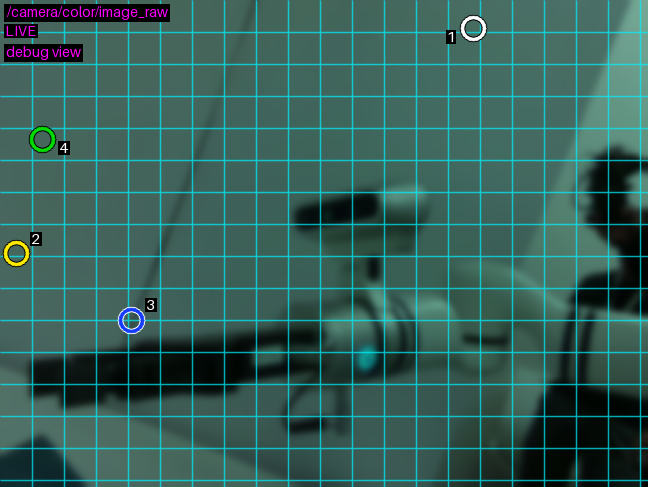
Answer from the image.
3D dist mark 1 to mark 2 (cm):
56
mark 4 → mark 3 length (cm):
22
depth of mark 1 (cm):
68
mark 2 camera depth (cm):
70
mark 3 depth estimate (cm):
70
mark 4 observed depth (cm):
69
